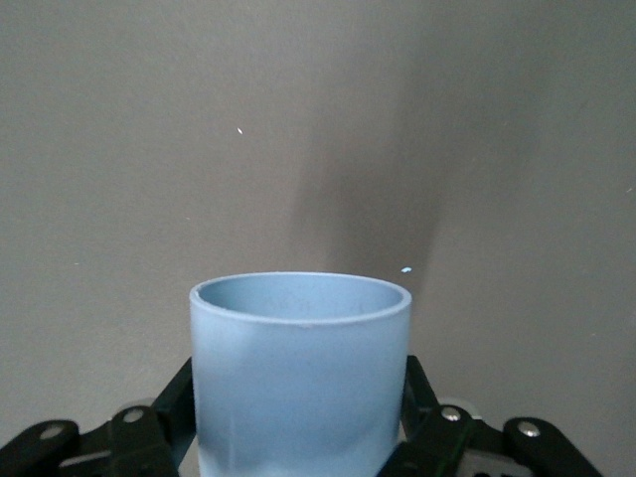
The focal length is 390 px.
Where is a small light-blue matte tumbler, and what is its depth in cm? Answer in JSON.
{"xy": [299, 352], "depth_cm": 10.7}
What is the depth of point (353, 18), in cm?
27.7
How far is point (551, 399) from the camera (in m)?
0.314
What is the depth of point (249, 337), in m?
0.107
